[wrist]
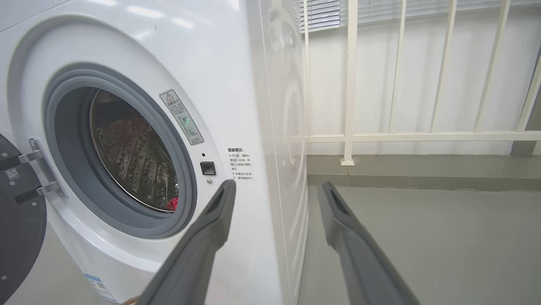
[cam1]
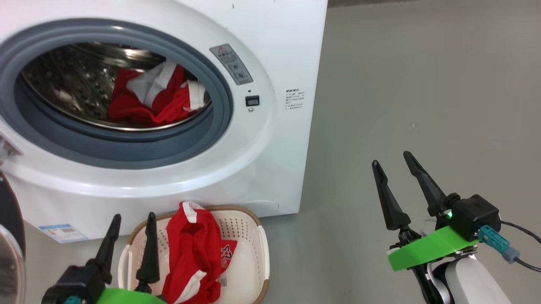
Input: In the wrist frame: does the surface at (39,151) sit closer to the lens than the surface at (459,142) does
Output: yes
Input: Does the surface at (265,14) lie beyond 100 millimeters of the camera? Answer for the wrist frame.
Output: yes
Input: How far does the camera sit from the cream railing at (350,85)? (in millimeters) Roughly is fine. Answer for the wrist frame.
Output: roughly 1043 millimeters
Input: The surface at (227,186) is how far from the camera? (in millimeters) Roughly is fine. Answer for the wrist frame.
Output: roughly 100 millimeters
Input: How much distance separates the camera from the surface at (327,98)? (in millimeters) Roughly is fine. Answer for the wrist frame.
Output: roughly 1240 millimeters
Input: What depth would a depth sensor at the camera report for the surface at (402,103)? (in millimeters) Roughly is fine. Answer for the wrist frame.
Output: roughly 1142 millimeters
